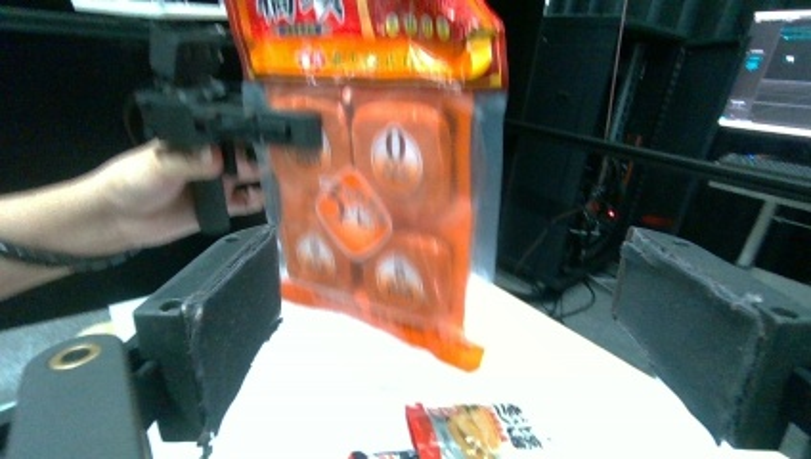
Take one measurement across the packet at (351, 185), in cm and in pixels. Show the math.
Real size ≈ 16.9 cm
Edge pixels: (263, 185), (500, 185)
Apparent size = 500 - 263 = 237 px
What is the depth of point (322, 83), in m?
0.251
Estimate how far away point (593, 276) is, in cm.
209.1
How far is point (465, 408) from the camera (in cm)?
43.5
